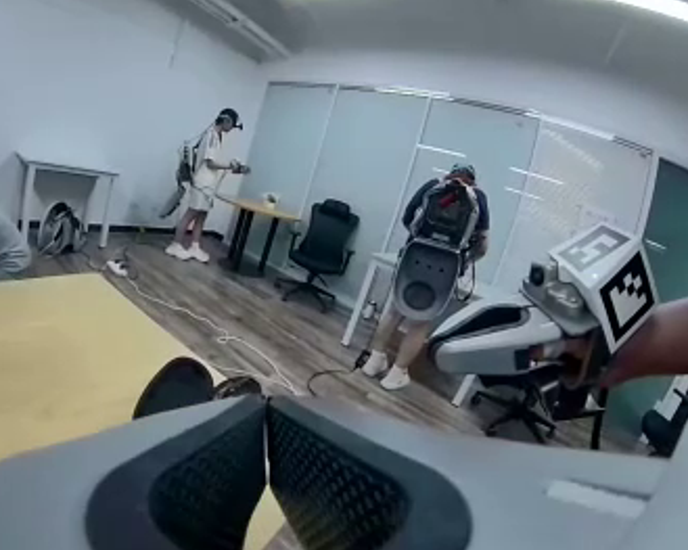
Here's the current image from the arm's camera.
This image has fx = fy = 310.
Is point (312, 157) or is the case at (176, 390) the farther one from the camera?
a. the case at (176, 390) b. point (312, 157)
b.
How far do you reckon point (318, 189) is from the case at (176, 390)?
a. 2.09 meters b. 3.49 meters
b.
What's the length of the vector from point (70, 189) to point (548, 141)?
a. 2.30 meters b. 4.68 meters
b.
